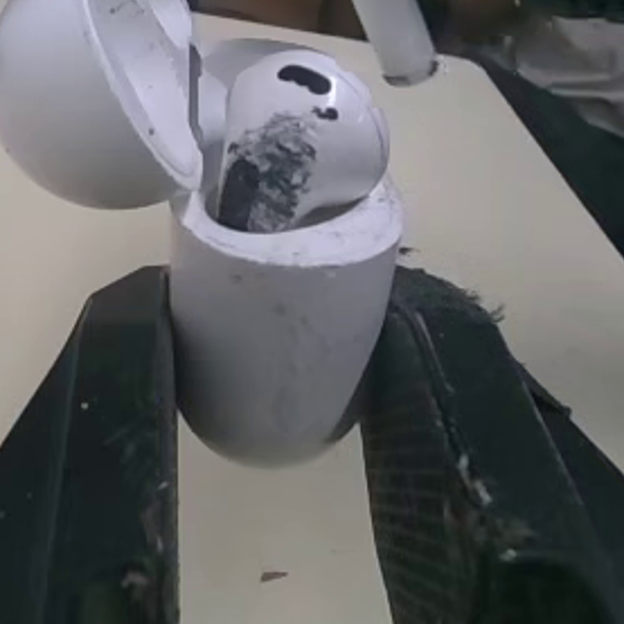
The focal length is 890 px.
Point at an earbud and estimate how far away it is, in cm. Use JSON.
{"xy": [309, 147], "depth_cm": 7.4}
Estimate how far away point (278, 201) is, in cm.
7.4
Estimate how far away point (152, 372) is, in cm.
7.0
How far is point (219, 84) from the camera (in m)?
0.080
